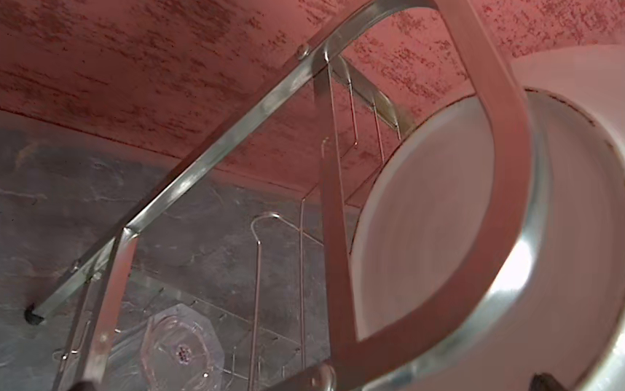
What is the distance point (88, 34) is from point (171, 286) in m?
0.26

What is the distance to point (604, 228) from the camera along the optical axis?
15.4 centimetres

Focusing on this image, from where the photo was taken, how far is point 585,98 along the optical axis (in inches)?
6.84

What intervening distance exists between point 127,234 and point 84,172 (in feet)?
0.72

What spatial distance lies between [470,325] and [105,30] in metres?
0.43

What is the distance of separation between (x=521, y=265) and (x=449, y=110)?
108 mm

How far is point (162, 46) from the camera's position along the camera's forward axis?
48.3 cm

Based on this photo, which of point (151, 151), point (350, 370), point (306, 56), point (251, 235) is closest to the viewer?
point (350, 370)

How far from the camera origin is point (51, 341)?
0.43 m

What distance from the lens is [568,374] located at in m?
0.15

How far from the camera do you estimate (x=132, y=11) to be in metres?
0.44

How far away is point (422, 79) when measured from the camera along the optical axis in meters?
0.67

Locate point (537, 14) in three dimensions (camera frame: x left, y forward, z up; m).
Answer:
(-0.293, 0.618, 0.222)

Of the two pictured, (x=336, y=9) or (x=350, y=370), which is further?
(x=336, y=9)

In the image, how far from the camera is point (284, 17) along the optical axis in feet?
1.62

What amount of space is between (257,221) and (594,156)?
57.2cm

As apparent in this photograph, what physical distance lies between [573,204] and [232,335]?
47.1cm

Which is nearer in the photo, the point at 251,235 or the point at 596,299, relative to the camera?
the point at 596,299

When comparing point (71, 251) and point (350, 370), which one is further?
point (71, 251)

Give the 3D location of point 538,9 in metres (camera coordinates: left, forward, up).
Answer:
(-0.290, 0.607, 0.225)

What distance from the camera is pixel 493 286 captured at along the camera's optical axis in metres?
0.13

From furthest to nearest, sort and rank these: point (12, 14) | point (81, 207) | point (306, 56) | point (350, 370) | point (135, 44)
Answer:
point (81, 207)
point (135, 44)
point (12, 14)
point (306, 56)
point (350, 370)

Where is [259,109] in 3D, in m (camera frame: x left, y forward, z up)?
(0.030, 0.271, 0.046)
